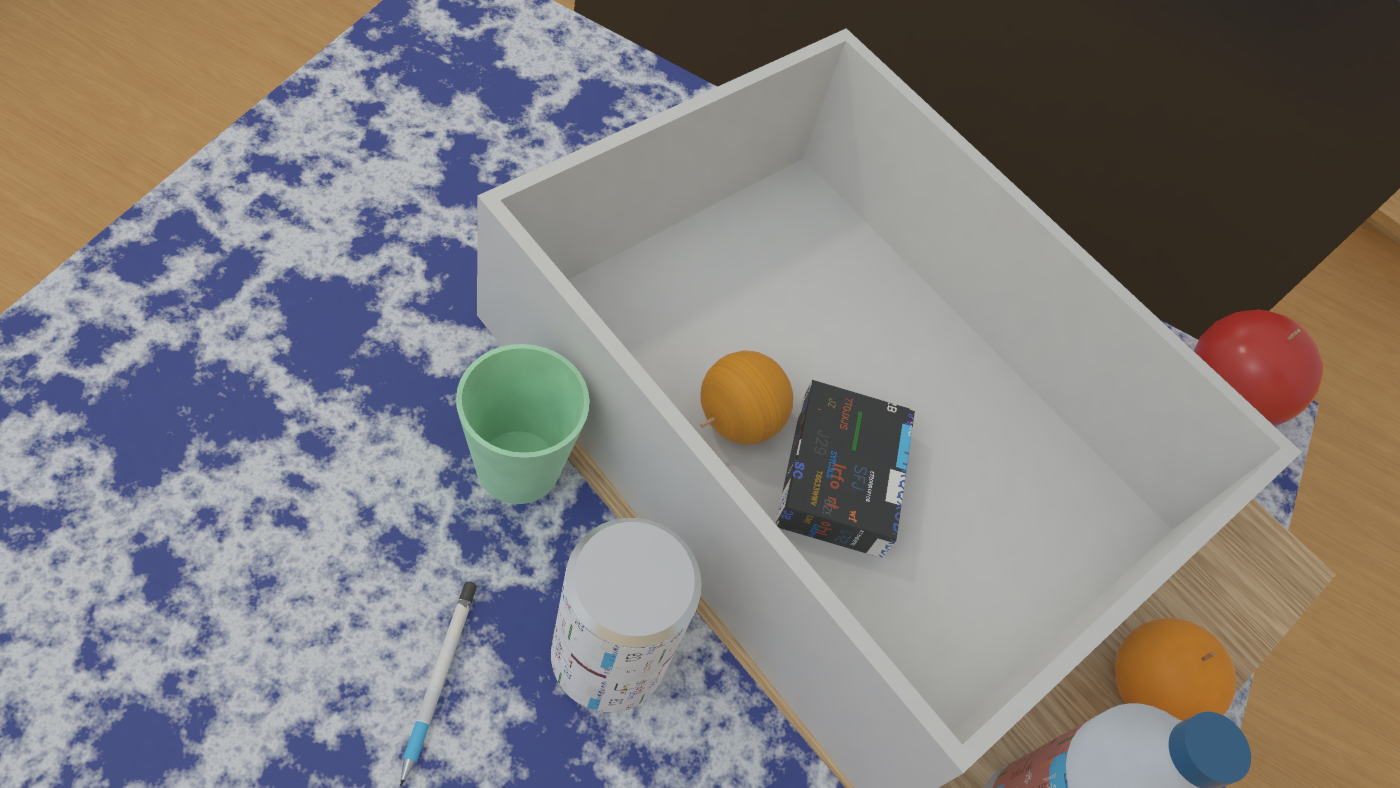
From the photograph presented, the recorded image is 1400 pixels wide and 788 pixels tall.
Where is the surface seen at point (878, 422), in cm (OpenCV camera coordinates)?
(11.5, 1.8, 69.9)

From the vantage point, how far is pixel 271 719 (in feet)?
1.885

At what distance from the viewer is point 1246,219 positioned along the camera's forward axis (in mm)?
1019

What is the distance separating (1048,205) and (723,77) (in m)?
0.377

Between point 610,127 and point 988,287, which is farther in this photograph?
point 610,127

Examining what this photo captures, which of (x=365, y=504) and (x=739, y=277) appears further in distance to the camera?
(x=739, y=277)

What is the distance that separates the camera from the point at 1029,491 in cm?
72.6

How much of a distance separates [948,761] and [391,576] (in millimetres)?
323

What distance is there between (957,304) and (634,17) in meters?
0.601

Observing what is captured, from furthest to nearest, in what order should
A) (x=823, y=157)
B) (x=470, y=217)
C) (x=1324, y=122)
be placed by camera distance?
(x=1324, y=122) → (x=823, y=157) → (x=470, y=217)

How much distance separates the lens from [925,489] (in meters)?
0.713

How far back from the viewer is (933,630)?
662mm

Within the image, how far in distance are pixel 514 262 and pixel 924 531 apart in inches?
12.09

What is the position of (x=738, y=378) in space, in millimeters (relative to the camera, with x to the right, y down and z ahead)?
(23, -9, 663)

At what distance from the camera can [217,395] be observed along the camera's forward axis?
0.664 meters

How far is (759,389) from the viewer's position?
661 millimetres

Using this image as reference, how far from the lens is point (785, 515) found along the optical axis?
26.12 inches
